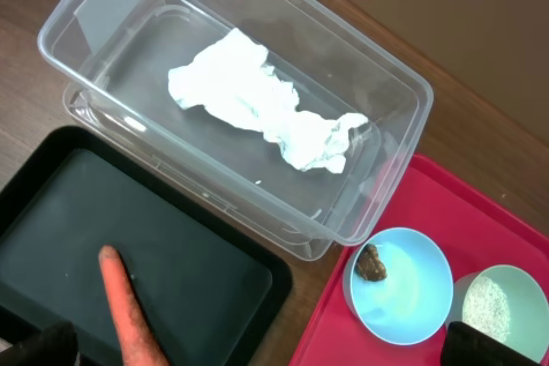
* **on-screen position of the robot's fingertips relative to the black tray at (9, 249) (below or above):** below
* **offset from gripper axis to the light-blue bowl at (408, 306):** right 166 millimeters / down 216 millimeters
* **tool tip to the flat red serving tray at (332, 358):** 345 millimeters
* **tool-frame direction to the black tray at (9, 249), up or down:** down
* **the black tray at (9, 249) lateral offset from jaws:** left 242 millimeters
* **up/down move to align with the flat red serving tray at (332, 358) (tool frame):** down 253 millimeters
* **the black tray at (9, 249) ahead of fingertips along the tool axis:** 228 millimeters
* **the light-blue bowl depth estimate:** 428 millimeters
